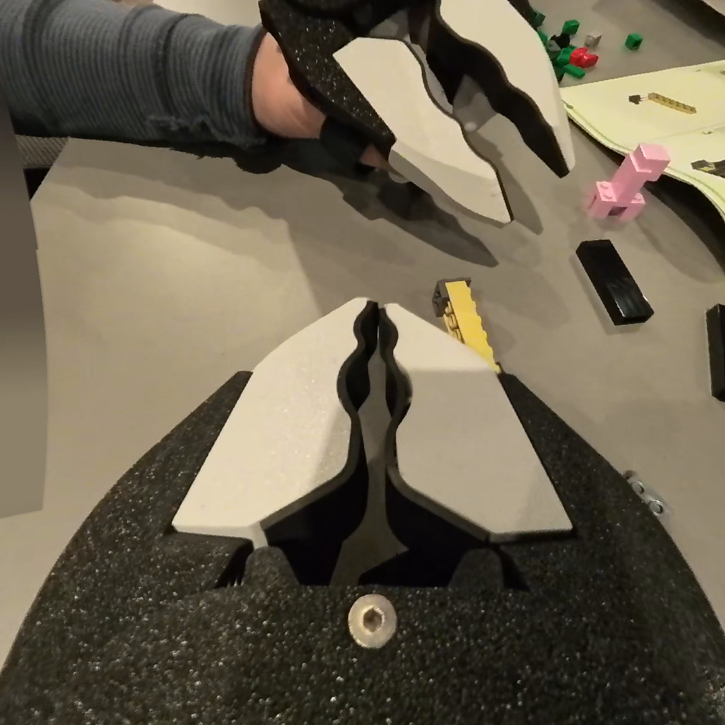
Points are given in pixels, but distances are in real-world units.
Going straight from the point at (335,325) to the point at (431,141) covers nine centimetres.
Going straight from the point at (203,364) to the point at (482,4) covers nineteen centimetres.
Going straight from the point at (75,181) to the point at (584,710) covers thirty centimetres.
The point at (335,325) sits eleven centimetres from the camera.
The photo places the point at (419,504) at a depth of seven centimetres.
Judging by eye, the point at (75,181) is twenty-four centimetres from the camera.
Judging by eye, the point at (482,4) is fifteen centimetres from the camera.
